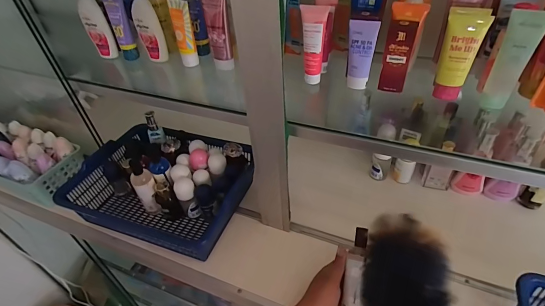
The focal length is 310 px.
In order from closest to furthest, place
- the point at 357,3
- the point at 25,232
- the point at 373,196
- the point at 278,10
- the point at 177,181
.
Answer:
the point at 278,10
the point at 357,3
the point at 177,181
the point at 373,196
the point at 25,232

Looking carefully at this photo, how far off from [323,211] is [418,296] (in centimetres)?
37.5

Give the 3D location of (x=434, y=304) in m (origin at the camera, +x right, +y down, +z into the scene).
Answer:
(0.211, 0.198, 0.403)

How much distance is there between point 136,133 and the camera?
0.755 metres

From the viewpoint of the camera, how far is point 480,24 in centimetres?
42.2

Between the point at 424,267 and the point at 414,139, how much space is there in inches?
12.37

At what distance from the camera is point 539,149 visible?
0.579 m

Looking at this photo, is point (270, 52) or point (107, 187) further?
point (107, 187)

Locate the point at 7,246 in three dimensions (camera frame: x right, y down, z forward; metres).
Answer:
(-0.843, 0.298, 0.984)

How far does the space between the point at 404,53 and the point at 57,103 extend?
942 mm

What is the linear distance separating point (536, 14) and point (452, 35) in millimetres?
91

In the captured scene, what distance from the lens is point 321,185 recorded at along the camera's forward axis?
30.30 inches

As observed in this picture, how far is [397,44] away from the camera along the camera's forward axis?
0.465 meters

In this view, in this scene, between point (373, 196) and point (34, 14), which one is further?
point (34, 14)

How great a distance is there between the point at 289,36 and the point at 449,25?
0.951 ft

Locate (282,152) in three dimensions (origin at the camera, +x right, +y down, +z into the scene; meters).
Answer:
(0.016, -0.001, 0.481)

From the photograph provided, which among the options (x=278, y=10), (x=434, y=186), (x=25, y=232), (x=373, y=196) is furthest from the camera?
(x=25, y=232)

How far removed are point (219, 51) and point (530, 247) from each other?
0.768 metres

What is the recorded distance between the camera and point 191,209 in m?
0.629

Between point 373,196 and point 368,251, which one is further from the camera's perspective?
point 373,196

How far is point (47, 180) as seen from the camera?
65.2 centimetres

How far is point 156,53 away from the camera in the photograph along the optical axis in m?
0.647

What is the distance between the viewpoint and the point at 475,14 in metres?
0.433
